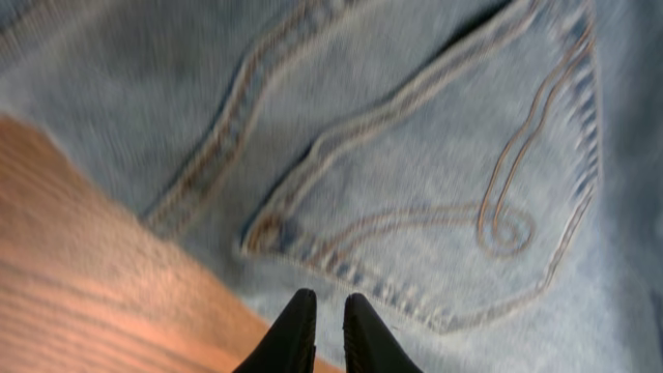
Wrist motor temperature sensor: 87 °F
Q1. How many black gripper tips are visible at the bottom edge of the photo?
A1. Two black gripper tips are visible.

Q2. Along the viewing direction, how far away is the denim @ (445, 155)? In millimetres, please. Leave out the unit.
A2. 164

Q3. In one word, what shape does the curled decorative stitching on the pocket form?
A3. Spiral

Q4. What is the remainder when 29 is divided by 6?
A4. The remainder is 5.

Q5. Need the closer of the surface at (463, 111) and the surface at (461, 235) to the camera.
A5. surface at (463, 111)

Q6. Find the distance between the surface at (214, 212) and the denim @ (445, 155). In millimetres, please. Leave out the unit.
A6. 111

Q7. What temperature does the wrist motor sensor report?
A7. The wrist motor sensor reports 87 °F.

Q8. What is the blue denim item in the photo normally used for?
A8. It is normally worn as clothing.

